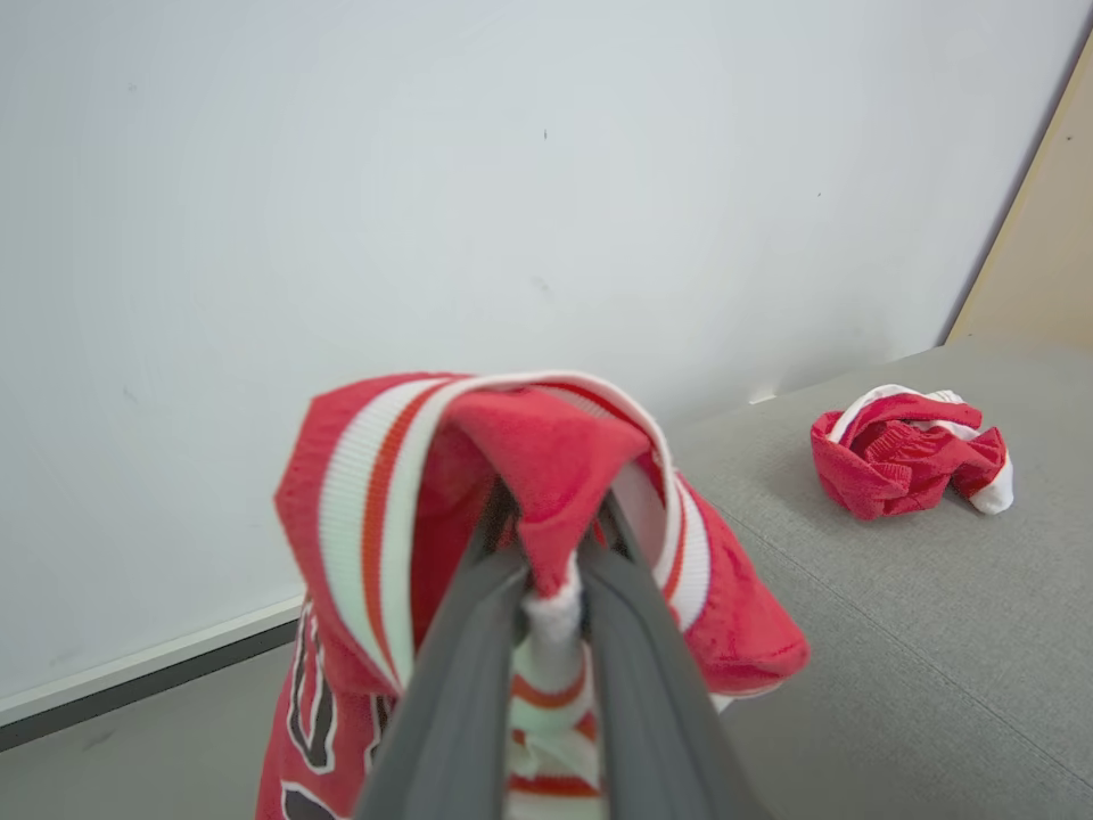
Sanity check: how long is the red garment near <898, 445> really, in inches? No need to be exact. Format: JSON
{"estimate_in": 7}
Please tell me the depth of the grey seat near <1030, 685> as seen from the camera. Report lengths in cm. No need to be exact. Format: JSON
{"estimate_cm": 37}
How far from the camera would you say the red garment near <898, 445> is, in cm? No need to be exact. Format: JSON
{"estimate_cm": 49}
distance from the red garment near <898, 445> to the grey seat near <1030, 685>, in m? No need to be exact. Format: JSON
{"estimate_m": 0.20}
